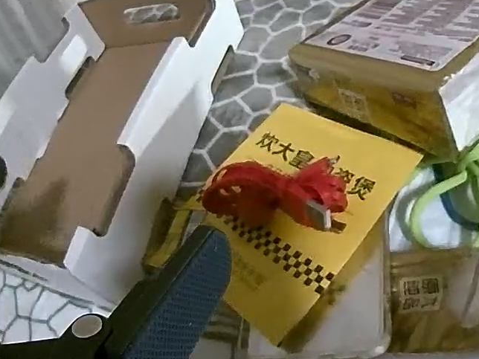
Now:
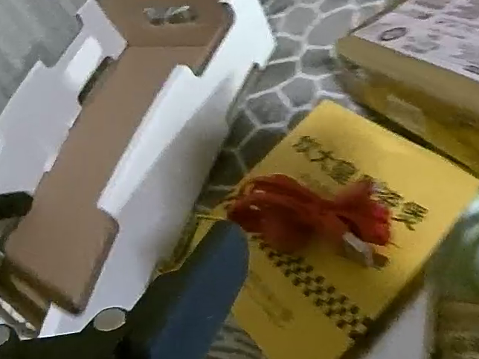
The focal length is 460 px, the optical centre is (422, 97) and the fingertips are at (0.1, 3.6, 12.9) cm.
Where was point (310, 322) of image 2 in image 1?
[280, 284]
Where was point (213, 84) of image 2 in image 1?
[200, 64]
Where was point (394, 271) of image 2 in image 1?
[351, 234]
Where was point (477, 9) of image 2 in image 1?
[409, 15]
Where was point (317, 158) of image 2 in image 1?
[278, 151]
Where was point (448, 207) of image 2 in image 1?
[393, 180]
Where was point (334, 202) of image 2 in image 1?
[297, 178]
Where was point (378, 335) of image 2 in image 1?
[341, 289]
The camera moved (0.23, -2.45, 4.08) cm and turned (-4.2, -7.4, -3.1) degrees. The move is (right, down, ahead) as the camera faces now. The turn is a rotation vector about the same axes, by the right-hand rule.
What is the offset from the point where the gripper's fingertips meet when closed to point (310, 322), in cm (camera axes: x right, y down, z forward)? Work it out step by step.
Match in image 1: (280, 284)
Lens distortion: too large to triangulate
Depth ≈ 17.6 cm
Right of the camera ≈ -4.8 cm
Down from the camera ≈ 9.7 cm
Offset = (right, down, depth) - fingertips = (-4.8, 9.7, 17.6) - (0.1, 3.6, 12.9) = (-4.9, 6.1, 4.7) cm
Would the fingertips close on that exact spot? no
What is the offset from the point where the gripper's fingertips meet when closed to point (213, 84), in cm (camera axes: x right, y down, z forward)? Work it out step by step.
Match in image 1: (200, 64)
Lens distortion: too large to triangulate
Depth ≈ 23.5 cm
Right of the camera ≈ -11.6 cm
Down from the camera ≈ -0.7 cm
Offset = (right, down, depth) - fingertips = (-11.6, -0.7, 23.5) - (0.1, 3.6, 12.9) = (-11.7, -4.3, 10.6) cm
Would the fingertips close on that exact spot? no
